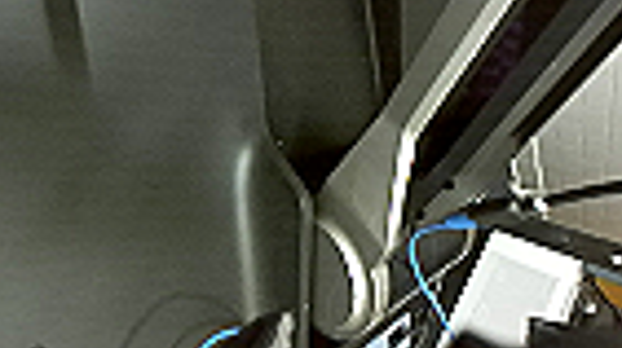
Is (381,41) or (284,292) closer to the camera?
(284,292)

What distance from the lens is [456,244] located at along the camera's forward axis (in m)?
0.386

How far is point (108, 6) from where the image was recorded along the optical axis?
9.31 inches

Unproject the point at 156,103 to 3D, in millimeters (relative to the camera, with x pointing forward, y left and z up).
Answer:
(265, 101, 46)

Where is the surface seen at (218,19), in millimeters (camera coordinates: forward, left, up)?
(284, 65, 109)

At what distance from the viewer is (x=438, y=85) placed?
0.829 ft

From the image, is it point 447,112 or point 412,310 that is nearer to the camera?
point 447,112

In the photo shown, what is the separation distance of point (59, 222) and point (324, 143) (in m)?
0.242

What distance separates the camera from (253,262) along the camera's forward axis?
0.330m

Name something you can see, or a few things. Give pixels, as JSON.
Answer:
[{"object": "blue cable", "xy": [416, 253]}]

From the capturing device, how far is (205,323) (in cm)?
31.3

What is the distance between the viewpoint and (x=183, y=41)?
27.0cm

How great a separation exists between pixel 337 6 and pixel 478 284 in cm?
85.5

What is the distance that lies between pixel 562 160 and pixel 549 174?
0.466 feet

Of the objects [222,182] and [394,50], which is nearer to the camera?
[222,182]

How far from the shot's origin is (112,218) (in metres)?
0.256

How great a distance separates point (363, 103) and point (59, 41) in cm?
29.9

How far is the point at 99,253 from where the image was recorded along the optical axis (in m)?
0.253
